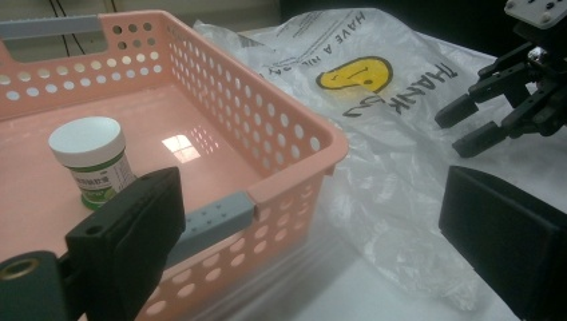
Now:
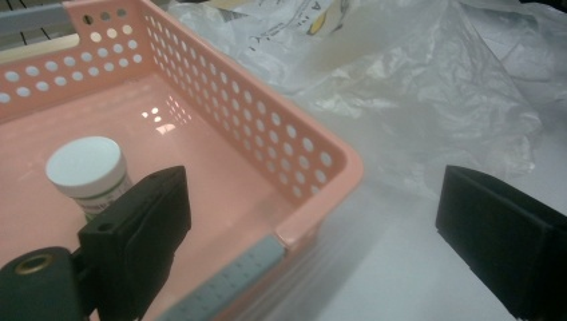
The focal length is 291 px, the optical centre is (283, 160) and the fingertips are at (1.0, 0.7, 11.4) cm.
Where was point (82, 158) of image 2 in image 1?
[84, 131]
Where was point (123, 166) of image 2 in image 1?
[121, 144]
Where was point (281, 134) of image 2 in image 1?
[276, 125]
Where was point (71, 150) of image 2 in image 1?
[76, 124]
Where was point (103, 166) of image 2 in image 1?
[103, 138]
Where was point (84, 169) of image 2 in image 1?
[85, 140]
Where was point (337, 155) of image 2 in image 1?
[324, 138]
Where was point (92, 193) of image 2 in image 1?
[89, 164]
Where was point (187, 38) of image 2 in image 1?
[200, 43]
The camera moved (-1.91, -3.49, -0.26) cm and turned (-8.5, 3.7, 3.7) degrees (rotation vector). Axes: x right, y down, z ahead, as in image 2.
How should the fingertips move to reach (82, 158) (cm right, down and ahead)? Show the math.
Match in image 1: (84, 131)
Lens distortion: small
With the camera's turn undone = (84, 131) rotated by (8.5, -3.7, -3.7) degrees = (47, 99)
Disparity in y = 99 - 158 = -59 px
Pixels from centre = 99 - 160 = -61 px
Depth = (focal length * move down - pixels from centre * move ahead) / disparity = (291 * (-3.49) - (-61) * (-0.26)) / (-59) = (-1015.59 - 15.86) / (-59) = -1031.45 / (-59) = 17.5 cm
Right of the camera = (x - centre x) * depth / focal length = (82 - 283) * 17.5 / 291 = -12.1 cm
Down from the camera = (y - centre y) * depth / focal length = (158 - 160) * 17.5 / 291 = -0.1 cm
From the fingertips = (right, down, depth) - fingertips = (-12.1, -0.1, 17.5) - (1.0, 0.7, 11.4) = (-13.1, -0.8, 6.1) cm
If I closed now, would that point be between the fingertips? no
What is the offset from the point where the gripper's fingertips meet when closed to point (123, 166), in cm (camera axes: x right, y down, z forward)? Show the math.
Match in image 1: (121, 144)
Lens distortion: small
With the camera's turn undone = (121, 144) rotated by (8.5, -3.7, -3.7) degrees = (90, 110)
Disparity in y = 110 - 166 = -56 px
Pixels from centre = 110 - 160 = -50 px
Depth = (focal length * move down - pixels from centre * move ahead) / disparity = (291 * (-3.49) - (-50) * (-0.26)) / (-56) = (-1015.59 - 13) / (-56) = -1028.59 / (-56) = 18.4 cm
Right of the camera = (x - centre x) * depth / focal length = (123 - 283) * 18.4 / 291 = -10.1 cm
Down from the camera = (y - centre y) * depth / focal length = (166 - 160) * 18.4 / 291 = 0.4 cm
From the fingertips = (right, down, depth) - fingertips = (-10.1, 0.4, 18.4) - (1.0, 0.7, 11.4) = (-11.1, -0.3, 7.0) cm
If I closed now, would that point be between the fingertips? no
